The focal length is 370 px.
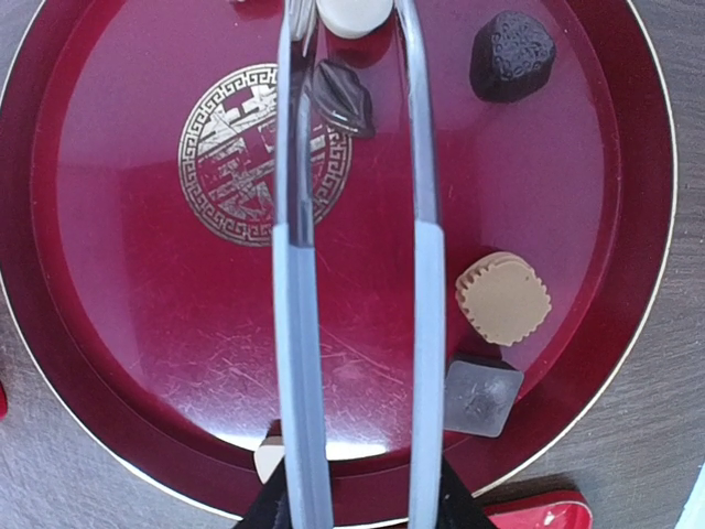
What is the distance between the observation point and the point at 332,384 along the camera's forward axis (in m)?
0.142

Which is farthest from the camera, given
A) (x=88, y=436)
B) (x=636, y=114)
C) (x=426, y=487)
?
(x=88, y=436)

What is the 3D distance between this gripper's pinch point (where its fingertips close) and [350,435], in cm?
5.5

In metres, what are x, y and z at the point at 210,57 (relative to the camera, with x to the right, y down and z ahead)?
(-0.061, -0.084, 0.130)

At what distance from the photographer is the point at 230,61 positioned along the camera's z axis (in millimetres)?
129

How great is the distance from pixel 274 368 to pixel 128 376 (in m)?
0.079

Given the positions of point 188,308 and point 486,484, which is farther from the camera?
point 188,308

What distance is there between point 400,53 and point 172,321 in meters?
0.141

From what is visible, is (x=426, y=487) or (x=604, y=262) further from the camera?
(x=604, y=262)

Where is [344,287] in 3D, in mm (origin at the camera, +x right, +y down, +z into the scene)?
(-5, 9, 136)

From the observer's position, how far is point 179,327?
5.74 inches

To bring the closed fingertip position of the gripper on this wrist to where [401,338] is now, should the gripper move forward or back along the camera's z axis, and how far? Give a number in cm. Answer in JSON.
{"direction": "forward", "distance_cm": 4.5}

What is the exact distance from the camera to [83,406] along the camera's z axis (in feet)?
0.453

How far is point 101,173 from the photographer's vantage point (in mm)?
142

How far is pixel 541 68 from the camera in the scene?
0.105 meters

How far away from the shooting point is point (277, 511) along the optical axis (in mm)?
69

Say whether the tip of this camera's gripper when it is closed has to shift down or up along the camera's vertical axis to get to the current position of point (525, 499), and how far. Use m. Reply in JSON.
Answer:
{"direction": "down", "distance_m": 0.059}

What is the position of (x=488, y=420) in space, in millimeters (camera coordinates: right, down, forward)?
(46, 56, 119)

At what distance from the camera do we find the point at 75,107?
0.458 ft

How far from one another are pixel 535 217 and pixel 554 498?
0.428 feet

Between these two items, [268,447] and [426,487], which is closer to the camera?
[426,487]

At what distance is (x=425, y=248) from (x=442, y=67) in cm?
8.9

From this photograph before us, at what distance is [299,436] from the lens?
64 millimetres

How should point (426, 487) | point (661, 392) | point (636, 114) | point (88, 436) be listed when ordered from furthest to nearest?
point (88, 436) → point (661, 392) → point (636, 114) → point (426, 487)

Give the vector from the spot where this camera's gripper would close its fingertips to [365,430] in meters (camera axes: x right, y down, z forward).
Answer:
(0.001, 0.014, 0.051)

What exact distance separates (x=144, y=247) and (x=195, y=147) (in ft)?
0.159

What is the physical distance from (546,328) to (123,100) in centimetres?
20.6
